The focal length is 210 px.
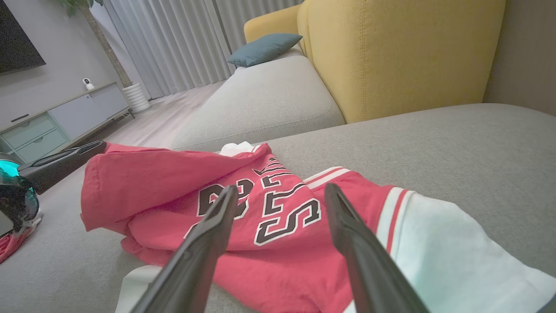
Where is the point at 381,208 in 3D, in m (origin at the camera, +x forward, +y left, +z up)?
(0.185, -0.090, -0.031)

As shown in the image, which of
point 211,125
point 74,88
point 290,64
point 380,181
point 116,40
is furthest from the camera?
point 116,40

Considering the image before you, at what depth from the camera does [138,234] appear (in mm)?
232

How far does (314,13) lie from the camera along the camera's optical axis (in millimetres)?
964

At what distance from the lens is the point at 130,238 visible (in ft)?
0.819

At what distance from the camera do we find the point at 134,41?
10.793ft

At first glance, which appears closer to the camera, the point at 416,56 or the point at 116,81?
the point at 416,56

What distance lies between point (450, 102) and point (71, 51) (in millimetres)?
3673

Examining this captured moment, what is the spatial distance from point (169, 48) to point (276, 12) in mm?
1936

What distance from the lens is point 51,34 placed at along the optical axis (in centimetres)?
219.4

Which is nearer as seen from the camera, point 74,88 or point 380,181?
point 380,181

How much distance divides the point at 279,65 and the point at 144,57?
336.0cm

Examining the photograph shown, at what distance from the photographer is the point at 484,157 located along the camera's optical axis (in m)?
0.250

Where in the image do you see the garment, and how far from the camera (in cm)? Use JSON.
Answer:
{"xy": [173, 174], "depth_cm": 25.1}

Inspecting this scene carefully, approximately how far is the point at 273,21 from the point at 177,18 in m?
1.718

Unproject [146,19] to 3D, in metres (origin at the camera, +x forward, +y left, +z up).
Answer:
(3.125, 1.991, 2.324)

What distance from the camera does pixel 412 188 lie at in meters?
0.236

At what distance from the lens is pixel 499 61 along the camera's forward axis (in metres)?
0.432
